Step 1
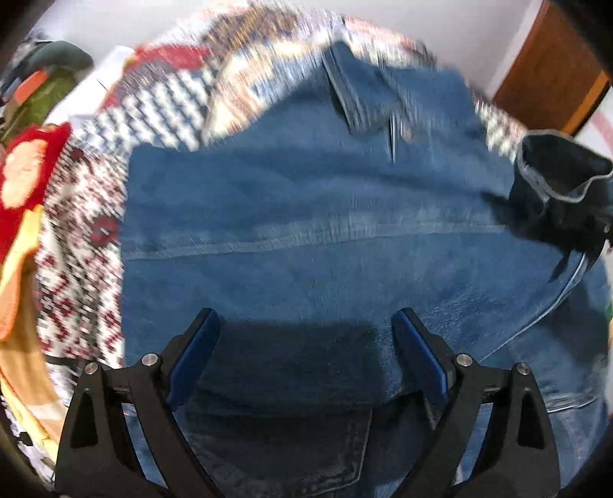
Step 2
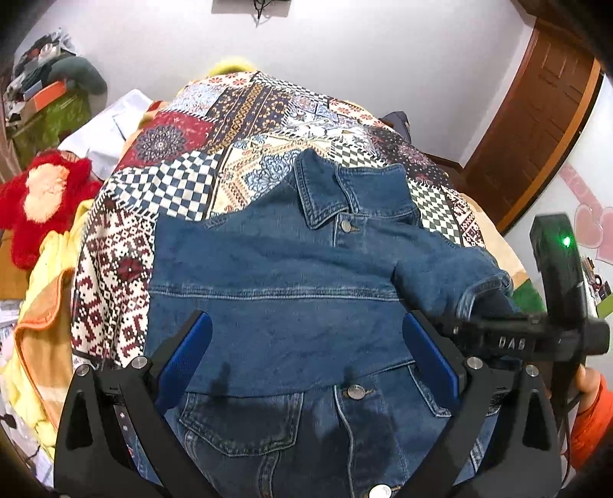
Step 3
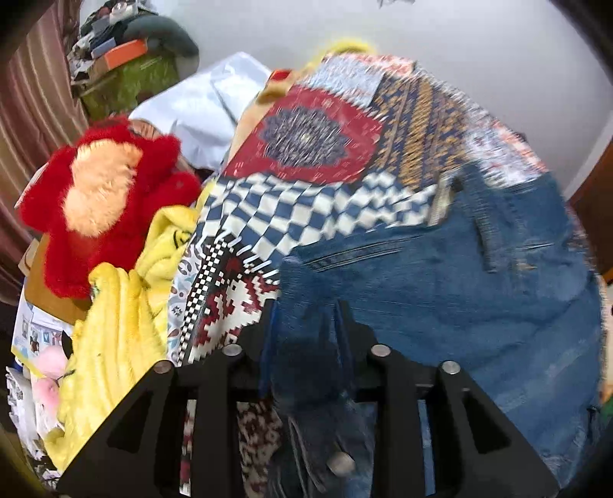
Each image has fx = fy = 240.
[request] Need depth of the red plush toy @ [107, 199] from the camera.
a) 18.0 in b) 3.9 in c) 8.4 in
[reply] c
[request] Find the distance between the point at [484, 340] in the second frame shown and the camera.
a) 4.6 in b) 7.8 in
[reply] a
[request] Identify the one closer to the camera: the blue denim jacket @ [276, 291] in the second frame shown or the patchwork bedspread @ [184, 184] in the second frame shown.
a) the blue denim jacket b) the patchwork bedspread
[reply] a
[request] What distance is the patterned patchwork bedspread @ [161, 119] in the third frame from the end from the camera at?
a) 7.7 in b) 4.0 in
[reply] a
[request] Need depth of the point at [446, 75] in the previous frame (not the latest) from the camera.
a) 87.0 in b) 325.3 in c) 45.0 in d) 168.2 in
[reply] c
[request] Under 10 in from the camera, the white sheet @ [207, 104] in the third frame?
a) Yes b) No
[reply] b
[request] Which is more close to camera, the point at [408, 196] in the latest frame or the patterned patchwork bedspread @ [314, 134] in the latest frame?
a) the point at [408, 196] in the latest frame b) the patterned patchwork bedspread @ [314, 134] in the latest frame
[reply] a
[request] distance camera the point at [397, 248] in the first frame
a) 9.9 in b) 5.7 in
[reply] b
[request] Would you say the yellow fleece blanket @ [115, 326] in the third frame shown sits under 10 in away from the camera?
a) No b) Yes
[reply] b
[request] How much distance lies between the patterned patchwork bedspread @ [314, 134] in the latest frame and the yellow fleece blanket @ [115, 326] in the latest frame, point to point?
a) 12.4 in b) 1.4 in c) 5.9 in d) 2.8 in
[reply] a
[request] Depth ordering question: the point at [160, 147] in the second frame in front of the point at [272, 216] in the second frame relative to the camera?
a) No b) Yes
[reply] a
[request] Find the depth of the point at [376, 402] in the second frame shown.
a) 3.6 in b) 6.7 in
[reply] b
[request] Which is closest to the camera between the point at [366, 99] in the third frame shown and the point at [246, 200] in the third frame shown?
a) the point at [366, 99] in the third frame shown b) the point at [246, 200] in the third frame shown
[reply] b
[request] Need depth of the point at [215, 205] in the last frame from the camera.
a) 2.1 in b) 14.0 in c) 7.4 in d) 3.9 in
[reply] c
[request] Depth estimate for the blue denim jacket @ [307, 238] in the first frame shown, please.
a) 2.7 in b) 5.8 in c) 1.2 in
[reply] b
